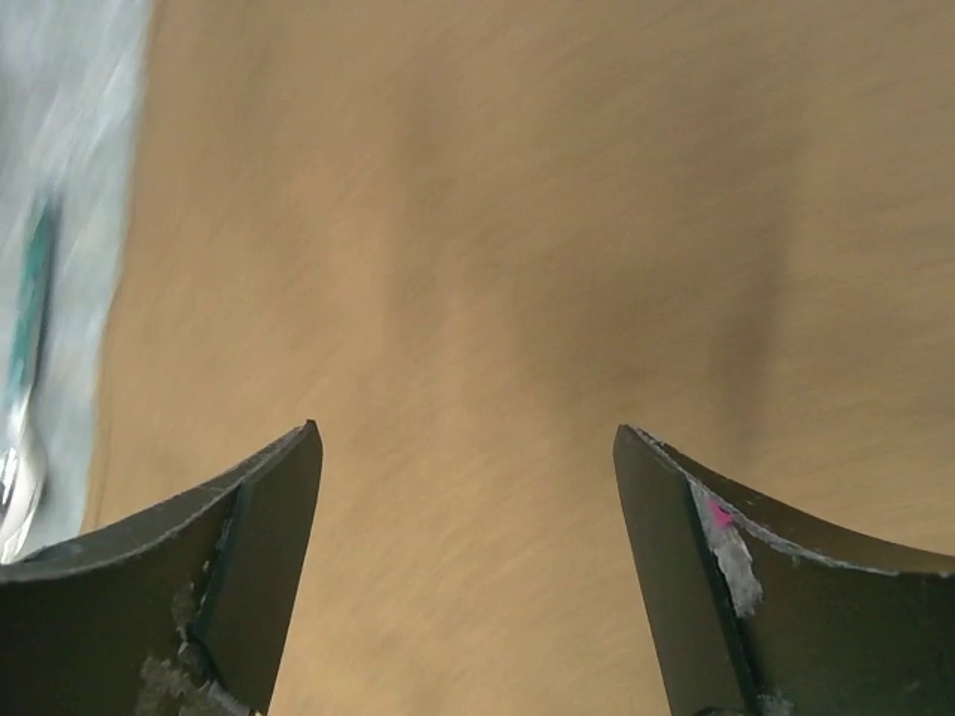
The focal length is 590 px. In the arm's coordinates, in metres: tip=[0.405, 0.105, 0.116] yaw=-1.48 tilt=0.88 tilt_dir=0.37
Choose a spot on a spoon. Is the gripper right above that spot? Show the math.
Spoon: pixel (24, 455)
Spot straight below the gripper: (546, 400)
Offset right in the image ≈ -0.318 m
Offset up in the image ≈ -0.042 m
Image right, in the arm's axes = (cos(yaw), sin(yaw)) = (cos(-1.48), sin(-1.48)) = (0.091, -0.996)
Image up, in the arm's axes = (-sin(yaw), cos(yaw)) = (0.996, 0.091)
Move = offset right * image right + offset up * image up = -0.318 * (0.091, -0.996) + (-0.042) * (0.996, 0.091) = (-0.071, 0.313) m
Goal = tip + move = (0.405, 0.105) + (-0.071, 0.313) = (0.334, 0.418) m
Length of the move = sqrt((-0.071)^2 + 0.313^2) = 0.321 m
Lined up (within 0.02 m)? 0.321 >= 0.02, so no
